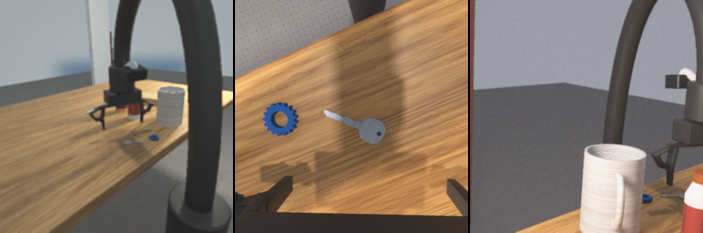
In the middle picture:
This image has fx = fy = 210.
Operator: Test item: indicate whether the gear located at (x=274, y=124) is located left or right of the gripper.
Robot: left
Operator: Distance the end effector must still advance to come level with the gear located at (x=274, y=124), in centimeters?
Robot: 3.3
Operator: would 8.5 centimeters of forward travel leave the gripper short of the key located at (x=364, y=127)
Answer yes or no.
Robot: No
